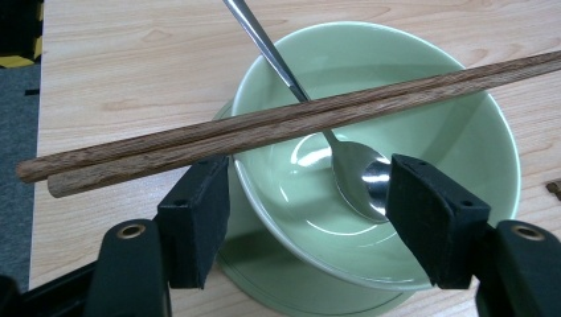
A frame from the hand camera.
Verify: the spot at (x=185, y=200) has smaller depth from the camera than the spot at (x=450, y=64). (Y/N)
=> Y
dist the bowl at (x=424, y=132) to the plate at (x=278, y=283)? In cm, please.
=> 11.5 cm
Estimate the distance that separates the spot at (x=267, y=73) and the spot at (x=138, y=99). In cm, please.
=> 10.6 cm
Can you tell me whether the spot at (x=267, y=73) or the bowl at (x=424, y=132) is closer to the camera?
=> the spot at (x=267, y=73)
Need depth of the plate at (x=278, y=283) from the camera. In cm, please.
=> 14.9 cm
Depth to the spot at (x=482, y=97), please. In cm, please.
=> 13.2 cm
